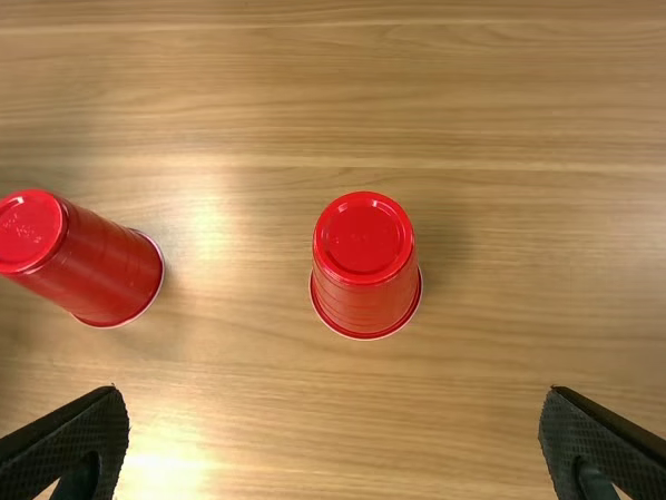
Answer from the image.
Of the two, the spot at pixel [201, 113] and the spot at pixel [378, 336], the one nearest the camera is the spot at pixel [378, 336].
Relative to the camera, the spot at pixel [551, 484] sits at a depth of 12.3 inches.
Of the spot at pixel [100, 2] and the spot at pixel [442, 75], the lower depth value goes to the spot at pixel [442, 75].
